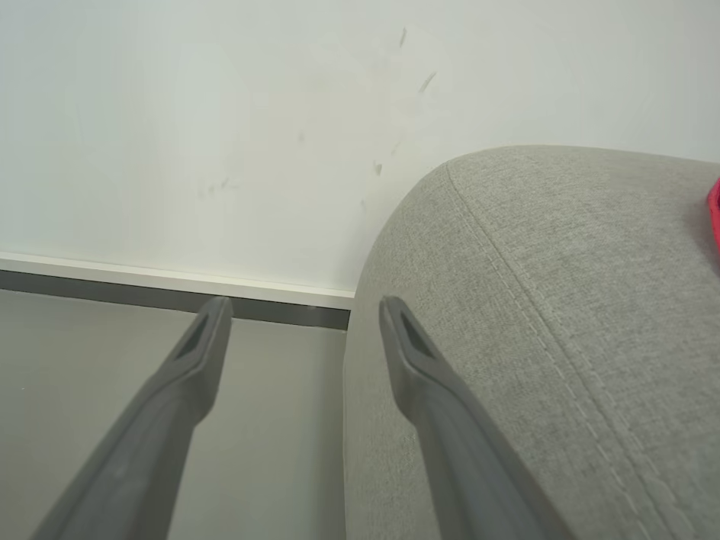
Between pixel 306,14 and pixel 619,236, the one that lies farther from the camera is pixel 306,14.
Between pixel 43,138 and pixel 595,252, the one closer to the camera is pixel 595,252.
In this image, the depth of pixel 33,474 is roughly 31 cm.
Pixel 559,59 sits 38 cm from the camera.
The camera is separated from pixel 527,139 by 41 cm.
